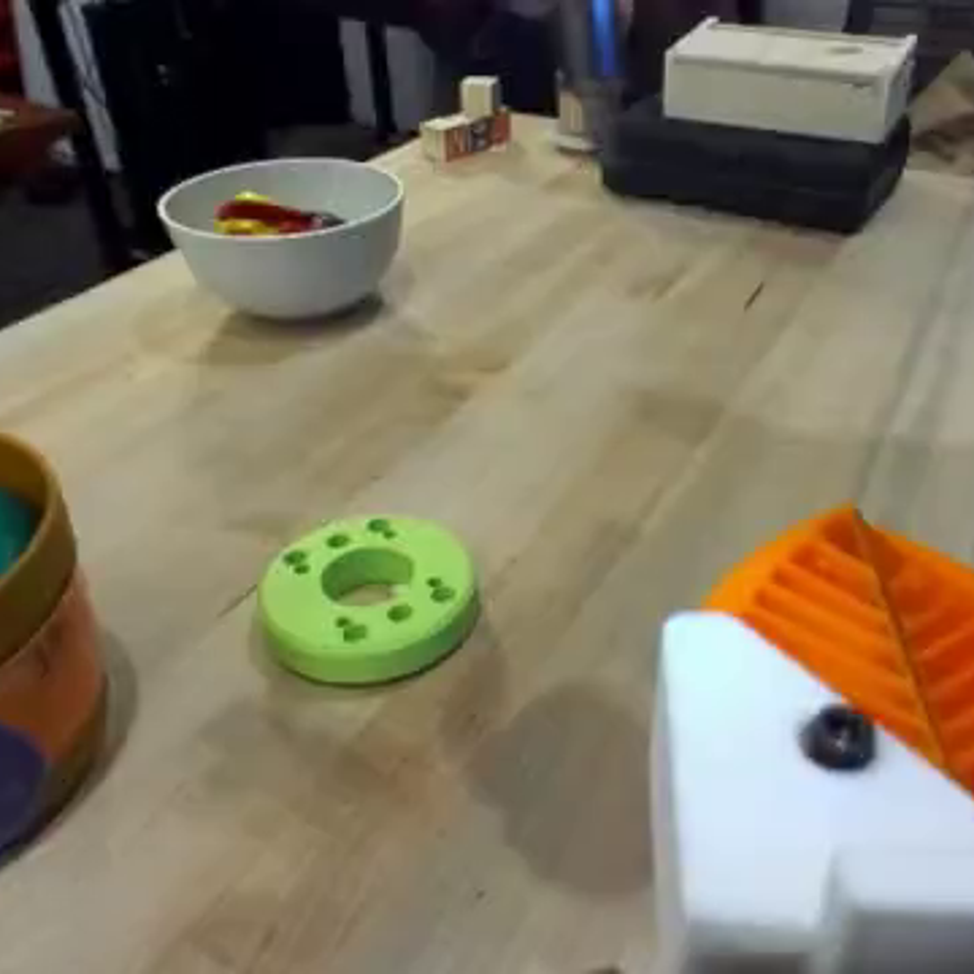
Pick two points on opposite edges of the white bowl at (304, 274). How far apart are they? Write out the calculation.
Real size ≈ 13.1 cm
Opposite edges: (174, 239), (399, 239)
Size in the image = 399 − 174 = 225 px
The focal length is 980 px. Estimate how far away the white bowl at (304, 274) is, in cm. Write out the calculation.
Depth = focal length × real size ÷ size in the image = 980 × 13.1 ÷ 225 = 57.1 cm
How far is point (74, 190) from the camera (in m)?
3.62
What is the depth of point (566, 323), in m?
0.65
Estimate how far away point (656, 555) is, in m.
0.45
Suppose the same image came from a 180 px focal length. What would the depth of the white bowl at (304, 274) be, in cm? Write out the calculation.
Depth = focal length × real size ÷ size in the image = 180 × 13.1 ÷ 225 = 10.5 cm
